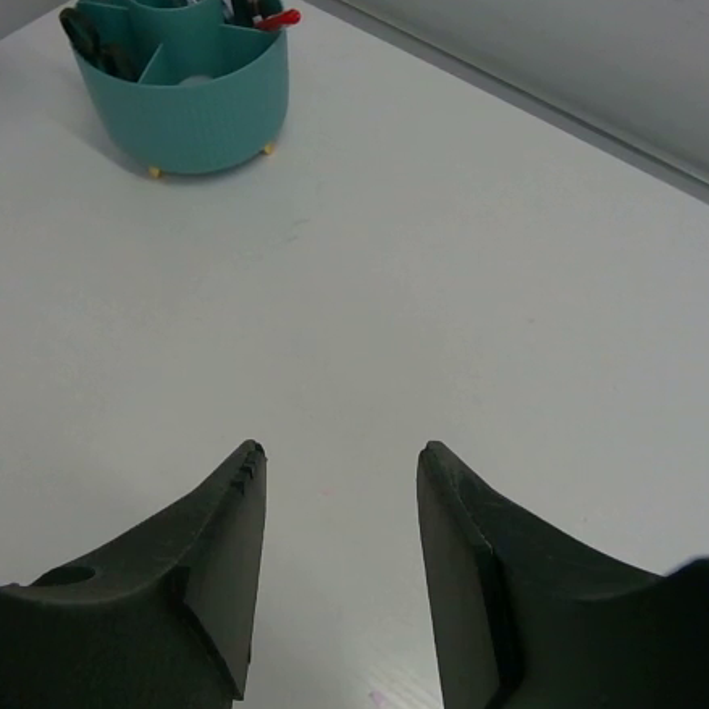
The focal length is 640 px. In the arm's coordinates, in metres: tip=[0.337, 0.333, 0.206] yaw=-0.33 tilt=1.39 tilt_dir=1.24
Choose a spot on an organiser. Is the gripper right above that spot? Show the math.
Organiser: pixel (189, 115)
Where the gripper would land: (338, 620)
Gap right in the picture ≈ -0.100 m
Gap up in the picture ≈ 0.300 m
Picture right, in the arm's axes = (cos(yaw), sin(yaw)) = (cos(-0.33), sin(-0.33)) = (0.946, -0.324)
Picture up, in the arm's axes = (-sin(yaw), cos(yaw)) = (0.324, 0.946)
Move = gap right · picture right + gap up · picture up = -0.100 · (0.946, -0.324) + 0.300 · (0.324, 0.946) = (0.003, 0.316) m
Goal = tip + move = (0.337, 0.333) + (0.003, 0.316) = (0.340, 0.649) m
Distance to move = √(0.003² + 0.316²) = 0.316 m
Lined up (within 0.02 m)? 0.316 ≥ 0.02, so no
